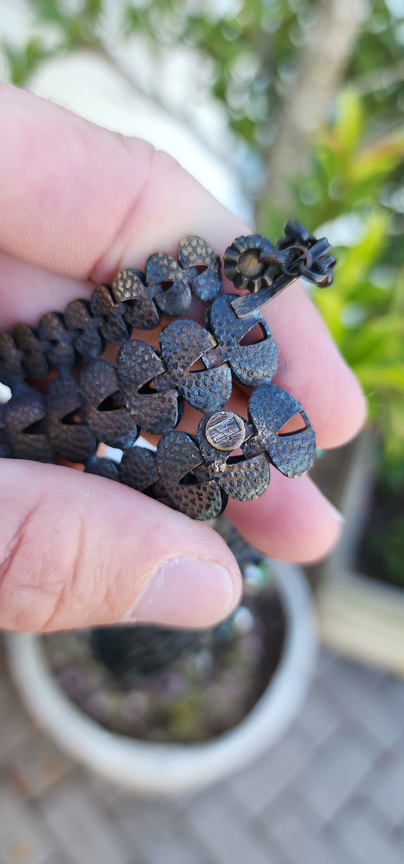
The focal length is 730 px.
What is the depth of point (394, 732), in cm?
90.4
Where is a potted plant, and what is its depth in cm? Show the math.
Location: (177, 693)
Edge pixels: (42, 727), (315, 641)
Size in the image = √((315 - 42)² + (727 - 641)²) = 286 px
Actual size ≈ 30.4 cm
Distance from the camera = focal length · actual size / size in the image = 730 · 30.4 / 286 = 77.6 cm
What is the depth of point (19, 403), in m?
0.53
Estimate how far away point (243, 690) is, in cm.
80.5
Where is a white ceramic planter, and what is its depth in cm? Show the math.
Location: (175, 758)
Edge pixels: (53, 737), (310, 677)
Size in the image = √((310 - 53)² + (737 - 677)²) = 264 px
Actual size ≈ 26.7 cm
Distance from the camera = focal length · actual size / size in the image = 730 · 26.7 / 264 = 73.8 cm
